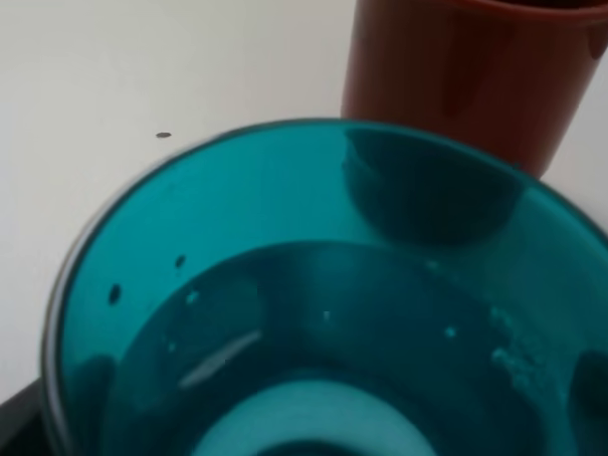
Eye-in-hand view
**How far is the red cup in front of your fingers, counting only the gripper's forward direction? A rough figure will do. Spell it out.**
Seven centimetres

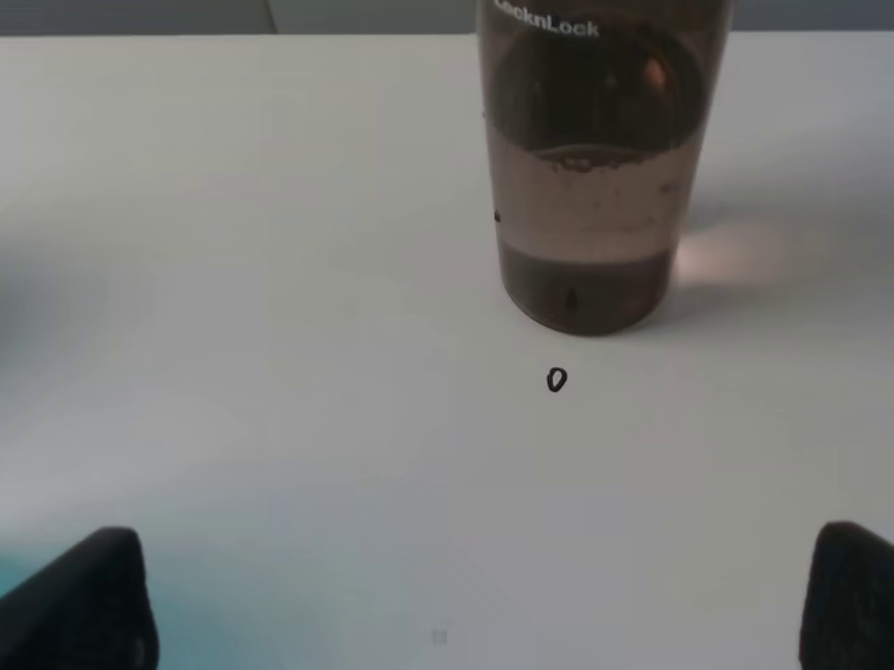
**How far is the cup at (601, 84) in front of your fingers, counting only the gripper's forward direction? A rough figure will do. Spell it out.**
Fourteen centimetres

